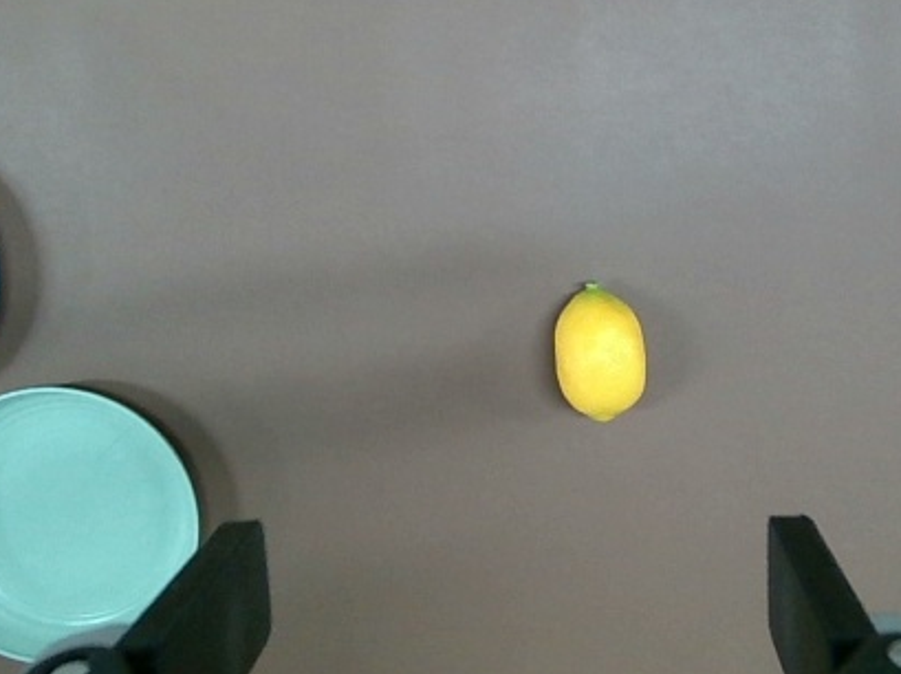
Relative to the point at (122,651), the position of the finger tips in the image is higher.
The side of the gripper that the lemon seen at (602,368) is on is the right.
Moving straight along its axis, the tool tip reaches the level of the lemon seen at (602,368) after 39 cm.
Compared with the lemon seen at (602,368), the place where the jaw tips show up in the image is lower.
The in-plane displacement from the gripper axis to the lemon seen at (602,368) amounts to 3 cm right and 8 cm down.
